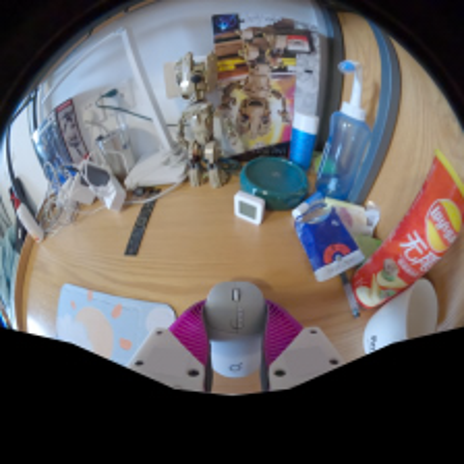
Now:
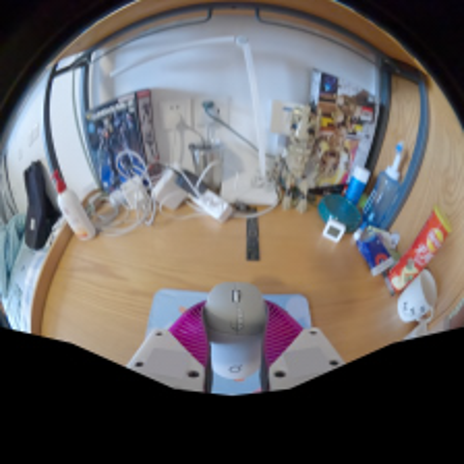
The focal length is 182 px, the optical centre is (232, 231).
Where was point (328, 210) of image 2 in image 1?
[248, 179]
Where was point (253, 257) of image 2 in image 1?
[131, 252]
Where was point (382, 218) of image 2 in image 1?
[349, 185]
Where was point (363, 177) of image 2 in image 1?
[309, 126]
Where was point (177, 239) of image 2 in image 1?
[83, 234]
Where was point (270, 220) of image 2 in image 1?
[169, 202]
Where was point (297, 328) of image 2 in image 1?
on the gripper
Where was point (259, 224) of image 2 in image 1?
[154, 209]
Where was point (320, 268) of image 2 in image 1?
[213, 267]
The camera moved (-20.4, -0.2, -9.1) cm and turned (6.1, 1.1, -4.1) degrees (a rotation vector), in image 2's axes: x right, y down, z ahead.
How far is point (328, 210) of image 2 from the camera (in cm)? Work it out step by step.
In image 1: (248, 179)
Lens distortion: too large to triangulate
Depth by eye ≈ 38.7 cm
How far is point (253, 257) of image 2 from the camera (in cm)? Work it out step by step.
In image 1: (131, 252)
Lens distortion: too large to triangulate
Depth by eye ≈ 33.6 cm
